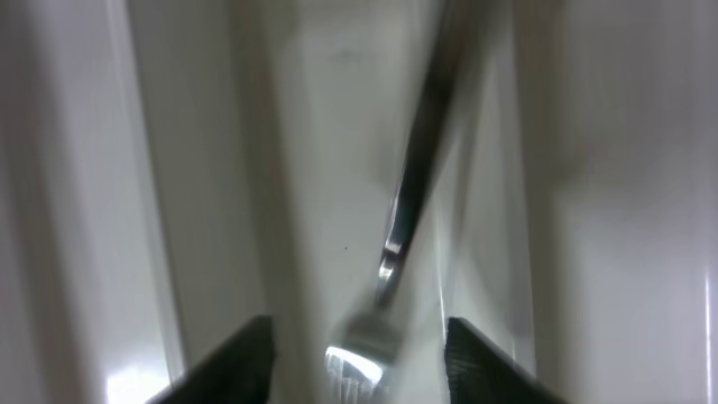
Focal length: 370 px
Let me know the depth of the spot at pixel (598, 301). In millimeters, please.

149 millimeters

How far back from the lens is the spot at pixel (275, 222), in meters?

0.151 meters

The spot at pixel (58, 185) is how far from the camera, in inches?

6.1 inches

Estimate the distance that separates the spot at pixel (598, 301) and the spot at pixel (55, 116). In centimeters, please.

23.9 centimeters

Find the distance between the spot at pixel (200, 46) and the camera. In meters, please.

0.144 meters

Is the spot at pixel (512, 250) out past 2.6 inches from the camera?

yes

